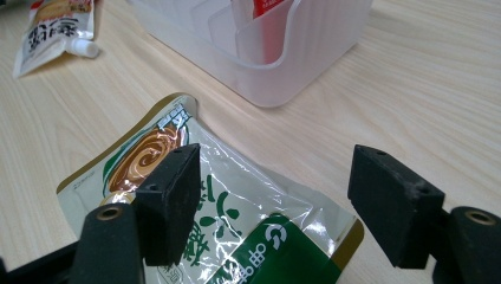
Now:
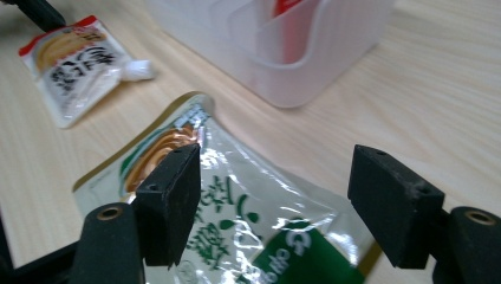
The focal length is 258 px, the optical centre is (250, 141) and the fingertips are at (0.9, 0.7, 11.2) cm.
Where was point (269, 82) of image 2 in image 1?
[250, 82]
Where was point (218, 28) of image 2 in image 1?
[200, 31]
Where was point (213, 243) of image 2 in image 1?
[194, 239]
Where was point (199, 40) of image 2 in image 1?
[182, 42]
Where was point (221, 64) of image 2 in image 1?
[205, 66]
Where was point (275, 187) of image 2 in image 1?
[255, 184]
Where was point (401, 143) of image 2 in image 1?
[378, 140]
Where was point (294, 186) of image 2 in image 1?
[273, 182]
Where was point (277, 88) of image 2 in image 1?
[257, 88]
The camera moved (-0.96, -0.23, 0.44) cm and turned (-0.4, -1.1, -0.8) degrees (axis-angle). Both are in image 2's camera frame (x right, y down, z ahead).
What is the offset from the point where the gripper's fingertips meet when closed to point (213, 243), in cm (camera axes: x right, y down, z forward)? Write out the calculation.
Match in image 1: (194, 239)
Lens distortion: small
With the camera's turn undone = (194, 239) rotated by (0.4, 1.1, 0.8) degrees = (198, 236)
Parallax in x = 198 - 213 = -15 px
Pixels from centre = 198 - 250 = -52 px
Depth = (focal length * move right - pixels from centre * move ahead) / parallax = (258 * (-0.96) - (-52) * 0.44) / (-15) = (-247.68 - (-22.88)) / (-15) = -224.8 / (-15) = 15.0 cm
Right of the camera = (x - centre x) * depth / focal length = (213 - 250) * 15.0 / 258 = -2.2 cm
Down from the camera = (y - centre y) * depth / focal length = (243 - 141) * 15.0 / 258 = 5.9 cm
From the fingertips = (right, down, depth) - fingertips = (-2.2, 5.9, 15.0) - (0.9, 0.7, 11.2) = (-3.1, 5.2, 3.8) cm
Between the fingers? no
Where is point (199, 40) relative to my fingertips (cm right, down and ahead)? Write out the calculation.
Match in image 1: (182, 42)
Lens distortion: small, but the parallax is too slight for a reliable depth
Depth: about 22.6 cm
Right of the camera = (x - centre x) * depth / focal length = (199 - 250) * 22.6 / 258 = -4.5 cm
Down from the camera = (y - centre y) * depth / focal length = (40 - 141) * 22.6 / 258 = -8.8 cm
From the fingertips = (right, down, depth) - fingertips = (-4.5, -8.8, 22.6) - (0.9, 0.7, 11.2) = (-5.4, -9.5, 11.4) cm
Between the fingers? no
